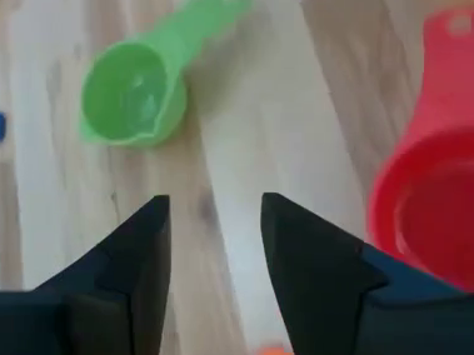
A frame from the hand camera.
Which direction, left or right in the image, do you nudge the green measuring cup located at (133, 89) to move it farther from the green handle?
[1] left [2] right

1

If a laser pointer held at the green handle put its dot on the red cup located at (472, 199), in which direction across the image was it shining, left or right?
[1] right [2] left

1

In the camera's view, which way would the green measuring cup located at (133, 89) need to slide to line up with the red cup located at (472, 199): left or right?
[1] right [2] left

1

If the camera focused exactly on the red cup located at (472, 199), would the green measuring cup located at (133, 89) be blurred because it lies in front of the focus or behind the focus?
[1] behind the focus [2] in front of the focus

1

